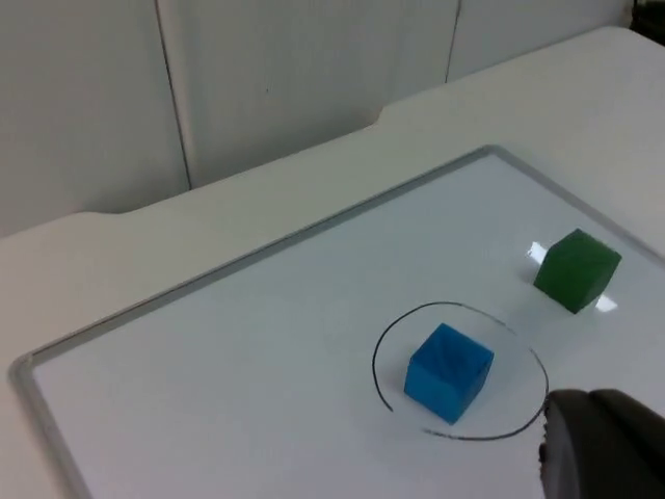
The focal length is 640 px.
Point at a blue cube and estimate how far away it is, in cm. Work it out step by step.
Position in the image: (449, 372)
Edge pixels: (423, 406), (469, 338)
Apparent span = sqrt((469 - 423)^2 + (406 - 338)^2) = 82 px
Actual span: about 6.7 cm
Depth = focal length * actual span / apparent span = 640 * 6.7 / 82 = 52.3 cm
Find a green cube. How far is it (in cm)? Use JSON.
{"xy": [577, 270], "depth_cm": 58.2}
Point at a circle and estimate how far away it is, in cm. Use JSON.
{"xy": [376, 360], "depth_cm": 56.0}
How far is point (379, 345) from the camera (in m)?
0.571
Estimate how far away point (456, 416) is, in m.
0.510
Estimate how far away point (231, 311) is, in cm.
59.3
